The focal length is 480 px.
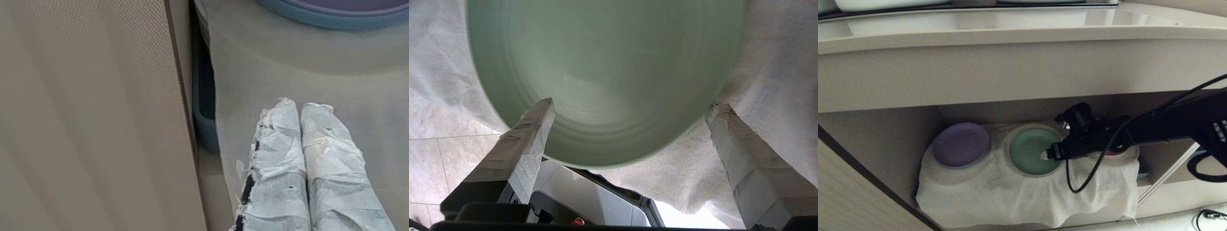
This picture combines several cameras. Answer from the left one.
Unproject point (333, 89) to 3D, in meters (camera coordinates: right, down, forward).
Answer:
(0.095, -0.019, 0.342)

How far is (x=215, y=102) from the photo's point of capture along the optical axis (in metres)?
0.36

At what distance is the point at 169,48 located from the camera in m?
0.25

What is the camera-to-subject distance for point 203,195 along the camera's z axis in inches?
15.14

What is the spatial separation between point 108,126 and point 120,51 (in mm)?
61

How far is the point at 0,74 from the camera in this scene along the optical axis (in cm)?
27.0

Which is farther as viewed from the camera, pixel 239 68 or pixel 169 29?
pixel 239 68

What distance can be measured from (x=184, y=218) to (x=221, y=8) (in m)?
0.17

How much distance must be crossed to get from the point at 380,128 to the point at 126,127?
184mm

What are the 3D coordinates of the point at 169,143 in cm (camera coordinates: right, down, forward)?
(-2.2, 1.8, 31.2)

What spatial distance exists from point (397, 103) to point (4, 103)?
26.2cm

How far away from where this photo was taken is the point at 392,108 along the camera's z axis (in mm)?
341

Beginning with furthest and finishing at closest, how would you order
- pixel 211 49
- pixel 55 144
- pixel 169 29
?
pixel 211 49
pixel 55 144
pixel 169 29

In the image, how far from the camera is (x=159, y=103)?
0.28 m

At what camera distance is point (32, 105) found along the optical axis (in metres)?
0.29

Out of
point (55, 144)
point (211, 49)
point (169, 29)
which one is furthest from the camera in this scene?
point (211, 49)

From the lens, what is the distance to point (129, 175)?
13.38 inches

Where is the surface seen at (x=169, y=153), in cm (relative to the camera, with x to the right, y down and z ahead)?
(-2.2, 2.5, 32.1)

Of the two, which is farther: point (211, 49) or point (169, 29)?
point (211, 49)

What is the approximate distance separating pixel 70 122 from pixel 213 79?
11.9 centimetres

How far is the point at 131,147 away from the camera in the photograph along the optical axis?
31.6 centimetres

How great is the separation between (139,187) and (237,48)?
125 mm
